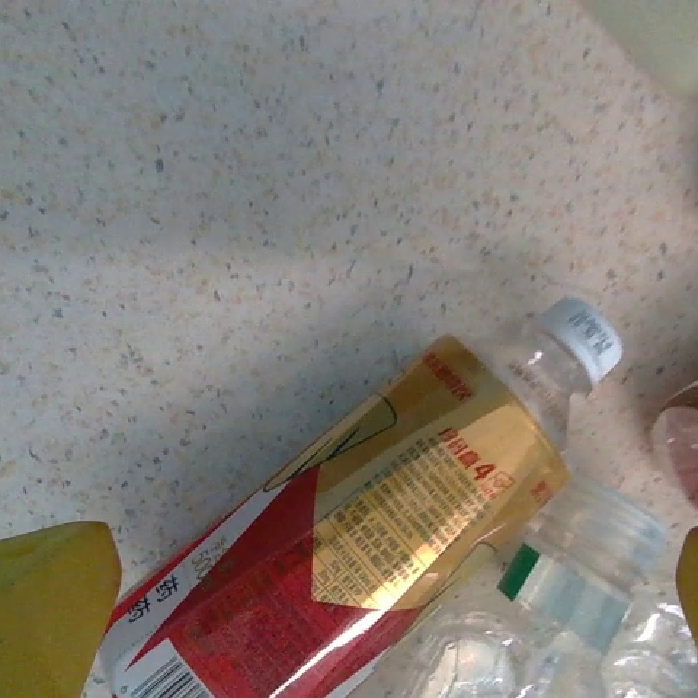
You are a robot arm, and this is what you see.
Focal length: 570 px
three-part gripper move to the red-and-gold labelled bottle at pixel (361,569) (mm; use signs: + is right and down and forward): (-9, 51, 42)
